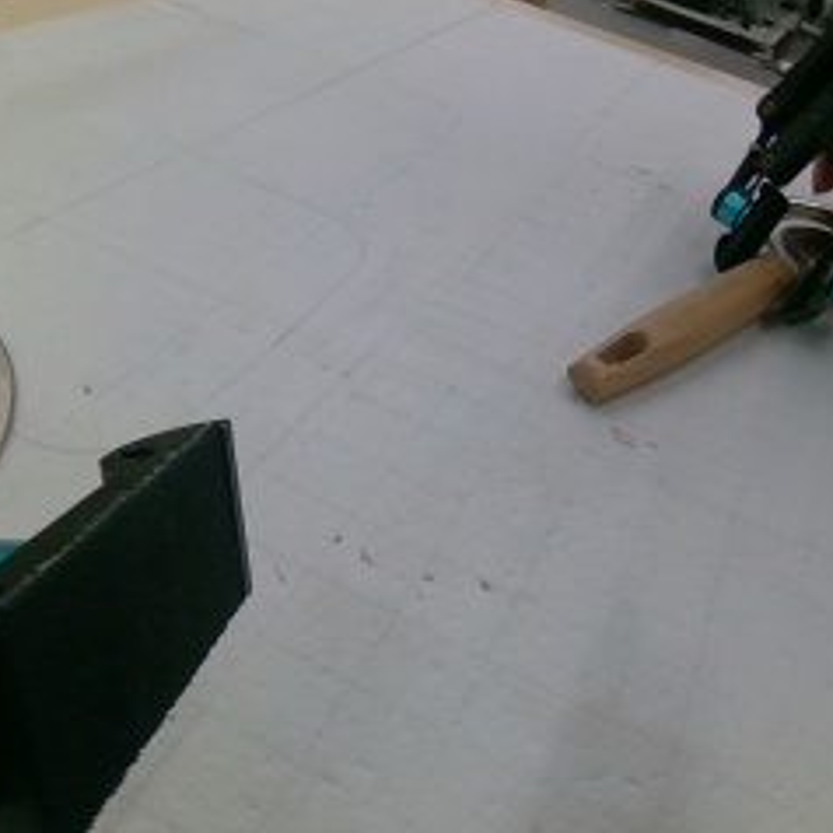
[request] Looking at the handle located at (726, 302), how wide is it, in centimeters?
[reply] 2.1cm.
